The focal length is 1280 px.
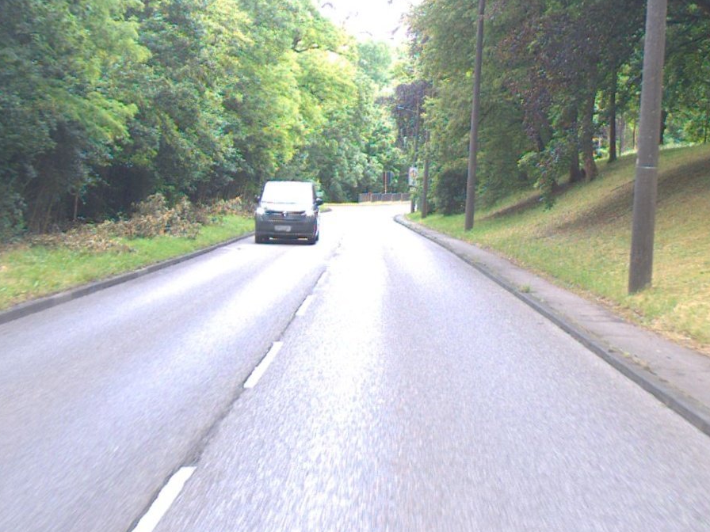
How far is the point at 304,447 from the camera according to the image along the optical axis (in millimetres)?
7902

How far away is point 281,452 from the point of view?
7807mm

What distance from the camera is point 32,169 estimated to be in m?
27.1

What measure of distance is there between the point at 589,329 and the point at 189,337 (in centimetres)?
452

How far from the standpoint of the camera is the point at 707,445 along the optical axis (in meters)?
8.10

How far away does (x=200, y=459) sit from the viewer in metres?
7.48

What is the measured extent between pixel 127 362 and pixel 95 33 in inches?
606

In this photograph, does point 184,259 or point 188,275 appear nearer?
point 188,275

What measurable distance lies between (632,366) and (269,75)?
51.8 metres

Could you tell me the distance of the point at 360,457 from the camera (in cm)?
762

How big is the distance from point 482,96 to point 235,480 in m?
45.5

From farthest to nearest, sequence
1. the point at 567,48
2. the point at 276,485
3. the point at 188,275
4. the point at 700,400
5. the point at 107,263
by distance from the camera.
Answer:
the point at 567,48 → the point at 188,275 → the point at 107,263 → the point at 700,400 → the point at 276,485

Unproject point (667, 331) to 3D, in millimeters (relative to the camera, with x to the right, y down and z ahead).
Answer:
(3562, 710, 14439)

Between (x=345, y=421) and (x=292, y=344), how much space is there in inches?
178

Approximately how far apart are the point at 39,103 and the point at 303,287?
293 inches

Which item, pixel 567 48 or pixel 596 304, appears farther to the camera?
pixel 567 48

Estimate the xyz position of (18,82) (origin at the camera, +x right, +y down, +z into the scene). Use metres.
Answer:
(-6.10, -3.19, 23.57)

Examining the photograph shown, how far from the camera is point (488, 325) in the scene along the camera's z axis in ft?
51.0

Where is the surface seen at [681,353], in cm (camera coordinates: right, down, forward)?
(316, 81, 1230)

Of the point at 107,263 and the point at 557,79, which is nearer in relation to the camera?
the point at 107,263

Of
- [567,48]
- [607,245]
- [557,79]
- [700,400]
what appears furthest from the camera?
[557,79]

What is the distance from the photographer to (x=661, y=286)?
1818 cm

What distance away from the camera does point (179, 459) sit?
24.7 feet
